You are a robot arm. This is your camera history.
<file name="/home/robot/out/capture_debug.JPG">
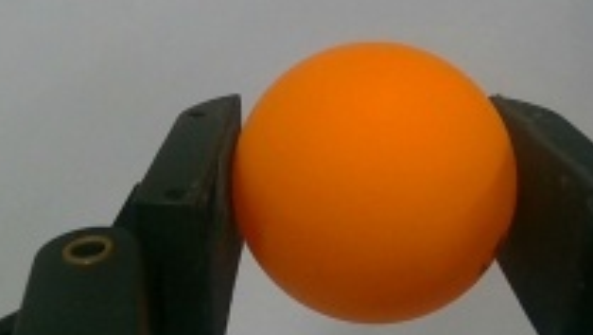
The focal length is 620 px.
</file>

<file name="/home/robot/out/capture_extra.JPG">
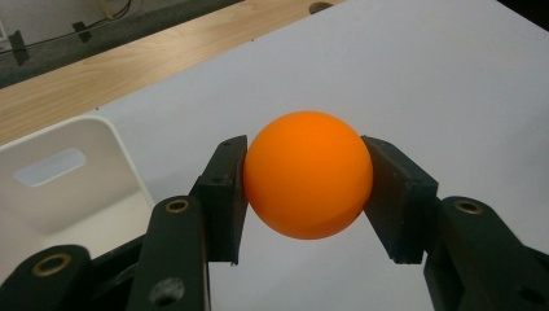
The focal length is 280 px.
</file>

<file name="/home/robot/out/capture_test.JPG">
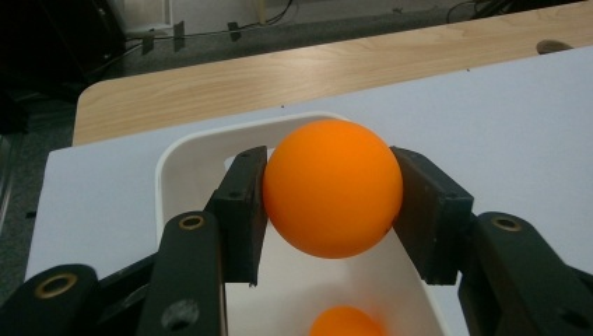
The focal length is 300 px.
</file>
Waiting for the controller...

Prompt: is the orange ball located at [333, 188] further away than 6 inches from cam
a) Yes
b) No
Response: b

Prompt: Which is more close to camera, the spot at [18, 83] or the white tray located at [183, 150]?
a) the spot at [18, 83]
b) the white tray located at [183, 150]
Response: b

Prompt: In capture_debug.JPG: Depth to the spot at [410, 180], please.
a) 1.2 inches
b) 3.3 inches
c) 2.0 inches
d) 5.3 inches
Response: b

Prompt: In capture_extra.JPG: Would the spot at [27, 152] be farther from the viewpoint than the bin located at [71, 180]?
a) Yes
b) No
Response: b

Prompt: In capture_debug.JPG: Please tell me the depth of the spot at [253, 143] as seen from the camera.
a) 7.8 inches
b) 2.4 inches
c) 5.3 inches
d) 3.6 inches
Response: d

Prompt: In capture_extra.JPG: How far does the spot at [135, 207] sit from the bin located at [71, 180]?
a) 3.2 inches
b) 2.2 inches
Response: b

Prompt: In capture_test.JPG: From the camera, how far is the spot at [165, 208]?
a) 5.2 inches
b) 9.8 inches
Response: a

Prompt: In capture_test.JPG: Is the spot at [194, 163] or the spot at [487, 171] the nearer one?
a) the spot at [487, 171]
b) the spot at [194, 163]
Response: b

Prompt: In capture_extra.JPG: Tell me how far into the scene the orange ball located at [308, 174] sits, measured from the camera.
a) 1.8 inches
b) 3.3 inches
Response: b

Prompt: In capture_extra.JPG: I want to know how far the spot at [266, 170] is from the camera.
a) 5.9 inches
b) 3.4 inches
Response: b

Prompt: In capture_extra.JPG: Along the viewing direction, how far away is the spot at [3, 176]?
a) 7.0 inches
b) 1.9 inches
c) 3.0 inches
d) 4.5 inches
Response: a

